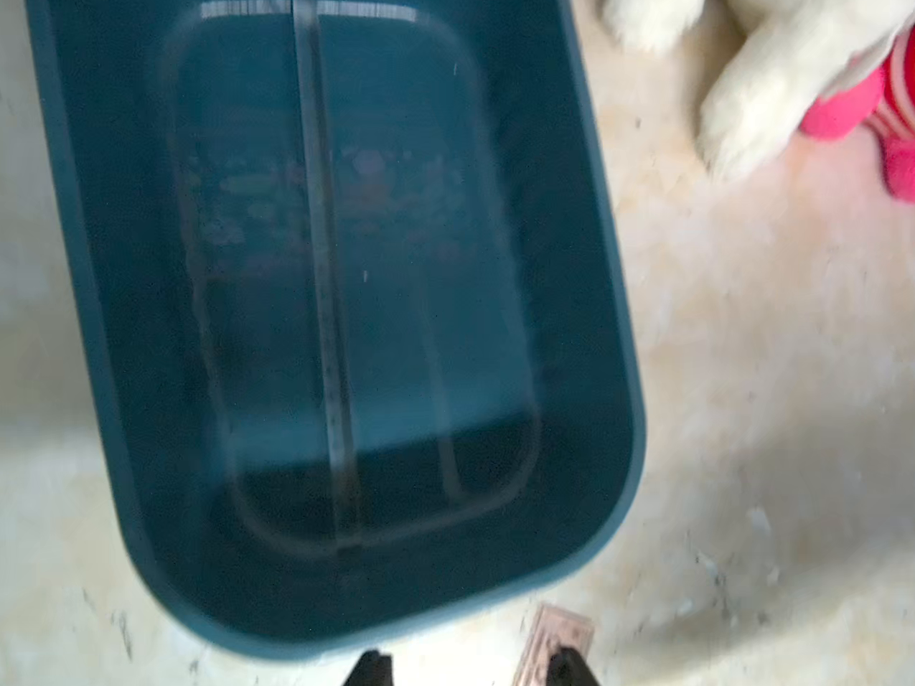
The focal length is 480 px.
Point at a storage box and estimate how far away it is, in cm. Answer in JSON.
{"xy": [602, 280], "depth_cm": 17.2}
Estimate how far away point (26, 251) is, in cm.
17.9
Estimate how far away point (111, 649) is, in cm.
18.0
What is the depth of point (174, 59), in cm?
19.3
